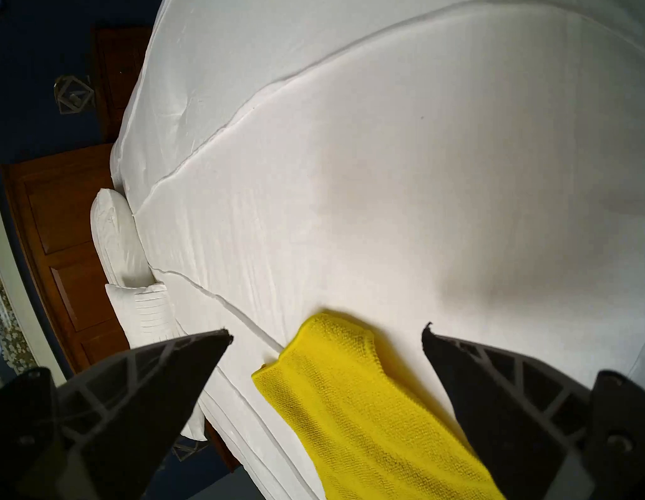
> Does the camera see the spot at pixel <307, 244> from a shorter distance than the spot at pixel <432, 417>?
no
> Estimate depth: the spot at pixel <465, 159>. Use mm. Number only.
114
> distance camera the spot at pixel <489, 398>
Use mm. Number only.
71
> How far away does the spot at pixel <447, 373> sit from the point where this was shot in mm? Number only.
94
> What distance is the spot at pixel <90, 6> from the camera at in mm? Number only.
1057
> Tell me the distance from the viewpoint to the spot at pixel <281, 310>. Use mm. Number only.
274
> From the spot at pixel <447, 373>, how far is the spot at pixel <489, 398> in mm? Number only.
23
